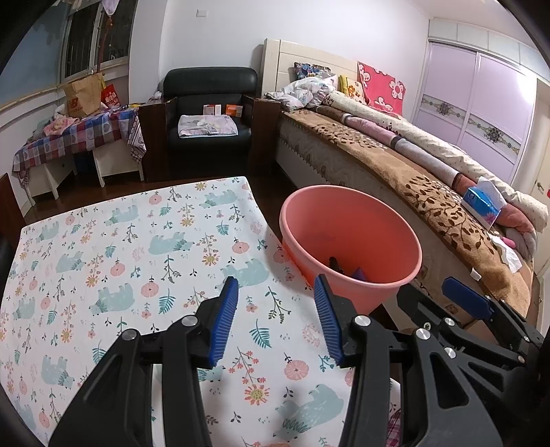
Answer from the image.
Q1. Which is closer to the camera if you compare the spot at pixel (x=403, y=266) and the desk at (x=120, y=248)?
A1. The desk at (x=120, y=248).

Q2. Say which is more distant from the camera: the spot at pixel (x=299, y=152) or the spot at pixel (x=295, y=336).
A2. The spot at pixel (x=299, y=152).

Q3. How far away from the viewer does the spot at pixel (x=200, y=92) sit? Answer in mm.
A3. 1356 millimetres.

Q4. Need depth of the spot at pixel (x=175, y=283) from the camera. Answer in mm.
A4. 218 millimetres.

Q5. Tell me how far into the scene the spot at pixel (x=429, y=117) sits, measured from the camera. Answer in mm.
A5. 2088 millimetres.

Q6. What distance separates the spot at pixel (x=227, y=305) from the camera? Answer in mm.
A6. 96 millimetres.

